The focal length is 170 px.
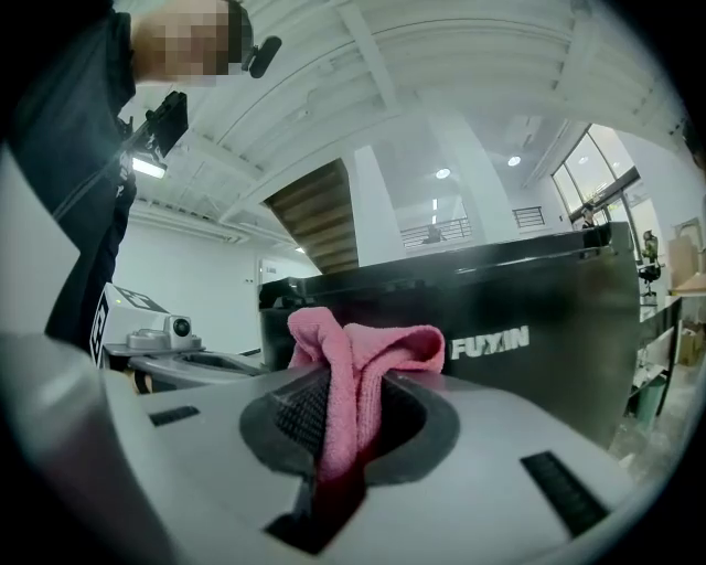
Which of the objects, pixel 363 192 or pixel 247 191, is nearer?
pixel 363 192

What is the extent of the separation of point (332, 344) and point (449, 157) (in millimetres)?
1539

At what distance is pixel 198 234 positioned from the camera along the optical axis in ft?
7.395

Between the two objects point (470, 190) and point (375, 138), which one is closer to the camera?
point (470, 190)

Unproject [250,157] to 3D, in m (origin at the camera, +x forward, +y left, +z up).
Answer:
(1.557, 1.181, 1.463)

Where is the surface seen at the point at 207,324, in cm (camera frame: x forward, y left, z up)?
(229.7, 243.6, -79.9)

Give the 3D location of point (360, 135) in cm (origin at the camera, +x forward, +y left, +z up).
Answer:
(127.2, -10.3, 135.2)

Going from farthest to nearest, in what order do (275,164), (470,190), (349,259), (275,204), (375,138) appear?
(349,259), (275,204), (275,164), (375,138), (470,190)

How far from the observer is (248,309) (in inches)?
122.24

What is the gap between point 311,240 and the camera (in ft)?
9.114

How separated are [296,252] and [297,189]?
256.5cm

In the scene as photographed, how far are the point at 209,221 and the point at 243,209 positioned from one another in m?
0.824

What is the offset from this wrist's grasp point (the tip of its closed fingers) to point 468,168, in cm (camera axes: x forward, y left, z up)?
(69.8, -76.5, 75.7)

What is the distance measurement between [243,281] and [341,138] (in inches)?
122.11

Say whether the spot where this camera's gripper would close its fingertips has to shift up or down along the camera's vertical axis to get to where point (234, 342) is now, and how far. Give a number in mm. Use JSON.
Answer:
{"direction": "down", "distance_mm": 1168}

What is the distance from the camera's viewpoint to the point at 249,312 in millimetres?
3118

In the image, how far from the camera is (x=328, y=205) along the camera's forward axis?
7.418ft

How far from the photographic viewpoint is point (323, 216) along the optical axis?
241.4 cm

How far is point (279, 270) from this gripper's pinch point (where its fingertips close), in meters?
4.279

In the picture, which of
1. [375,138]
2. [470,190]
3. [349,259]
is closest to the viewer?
[470,190]

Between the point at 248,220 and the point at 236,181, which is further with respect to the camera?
the point at 248,220

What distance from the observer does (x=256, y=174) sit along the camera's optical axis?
1.735 meters

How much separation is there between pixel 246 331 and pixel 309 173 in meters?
3.074

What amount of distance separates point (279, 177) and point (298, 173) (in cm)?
22.9

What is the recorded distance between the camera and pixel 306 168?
163.1 cm

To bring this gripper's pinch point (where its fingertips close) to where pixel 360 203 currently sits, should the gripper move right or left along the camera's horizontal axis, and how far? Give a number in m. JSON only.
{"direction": "right", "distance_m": 0.104}

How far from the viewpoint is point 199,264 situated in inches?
90.64
